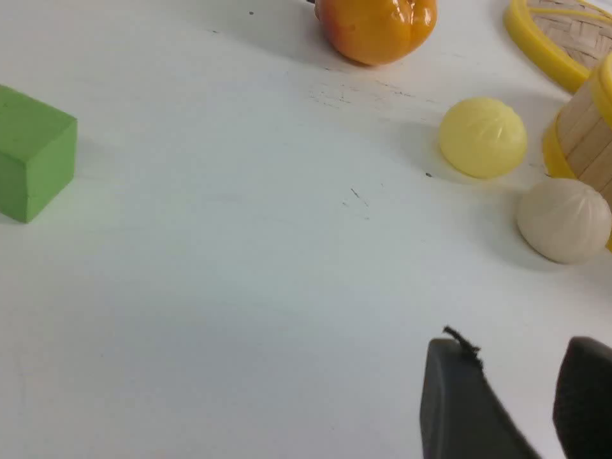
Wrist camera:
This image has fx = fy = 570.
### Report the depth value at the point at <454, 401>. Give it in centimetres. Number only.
9.3

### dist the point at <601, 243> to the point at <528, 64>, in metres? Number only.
0.256

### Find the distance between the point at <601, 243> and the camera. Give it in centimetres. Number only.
32.5

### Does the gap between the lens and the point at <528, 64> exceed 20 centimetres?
Yes

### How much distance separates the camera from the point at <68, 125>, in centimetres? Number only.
22.8

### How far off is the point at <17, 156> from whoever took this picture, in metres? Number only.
0.208

